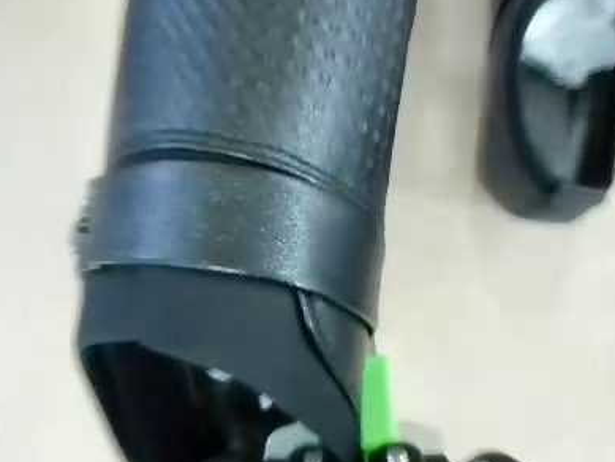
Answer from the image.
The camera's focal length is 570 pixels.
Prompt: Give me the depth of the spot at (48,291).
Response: 36.4 cm

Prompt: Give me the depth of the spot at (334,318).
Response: 10.4 cm

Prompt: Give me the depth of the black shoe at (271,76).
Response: 10.5 cm

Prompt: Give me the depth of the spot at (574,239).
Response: 33.4 cm

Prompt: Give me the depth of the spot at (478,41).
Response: 31.8 cm

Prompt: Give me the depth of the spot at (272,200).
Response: 10.1 cm

